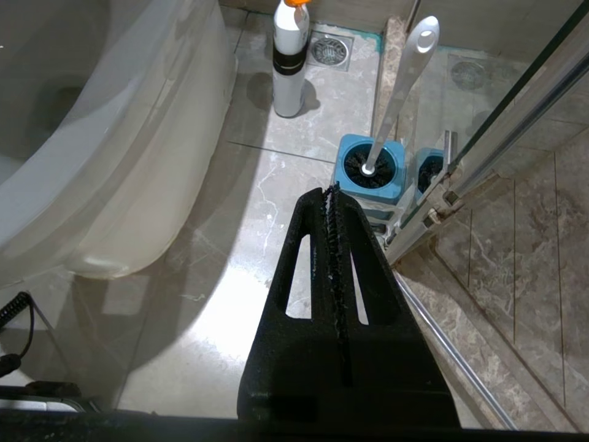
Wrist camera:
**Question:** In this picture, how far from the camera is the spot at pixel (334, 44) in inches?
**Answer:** ~37.6 in.

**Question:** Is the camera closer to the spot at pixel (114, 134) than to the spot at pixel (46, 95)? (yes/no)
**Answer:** Yes.

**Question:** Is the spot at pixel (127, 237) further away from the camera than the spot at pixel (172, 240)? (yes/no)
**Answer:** No.

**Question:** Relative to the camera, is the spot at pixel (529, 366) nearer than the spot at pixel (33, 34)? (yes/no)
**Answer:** No.

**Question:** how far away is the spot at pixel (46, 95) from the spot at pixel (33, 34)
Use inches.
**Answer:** ~3.4 in.

